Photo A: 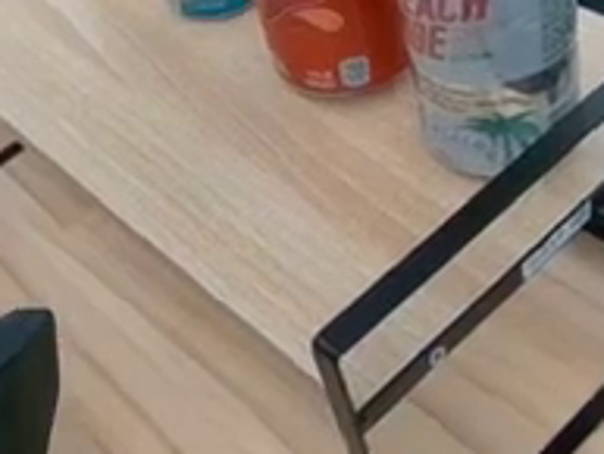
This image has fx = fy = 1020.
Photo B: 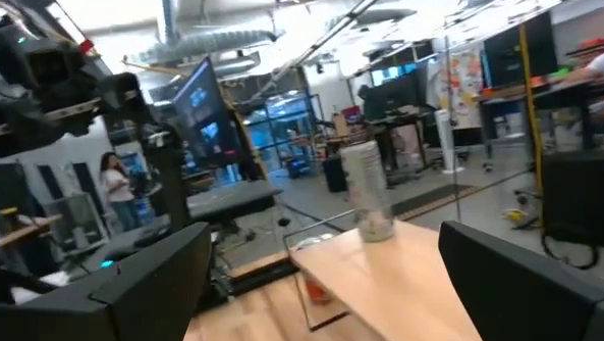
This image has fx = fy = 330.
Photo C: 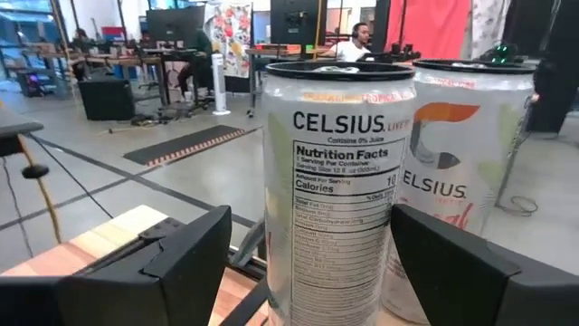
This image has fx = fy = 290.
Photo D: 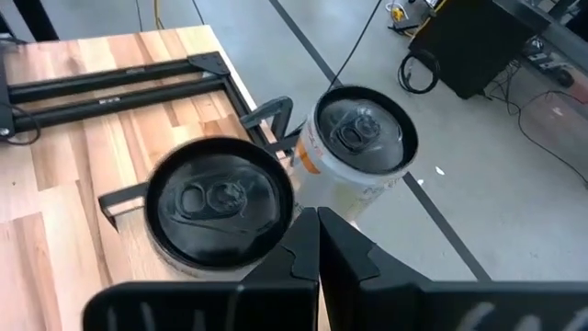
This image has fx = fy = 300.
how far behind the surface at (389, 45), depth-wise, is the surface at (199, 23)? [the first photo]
~77 millimetres
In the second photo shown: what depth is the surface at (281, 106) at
~5383 millimetres
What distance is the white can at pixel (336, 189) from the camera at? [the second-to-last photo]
~95 millimetres
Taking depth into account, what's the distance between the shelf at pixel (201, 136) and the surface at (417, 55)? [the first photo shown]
~111 millimetres
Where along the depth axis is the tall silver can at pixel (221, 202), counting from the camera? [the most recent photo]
~121 millimetres
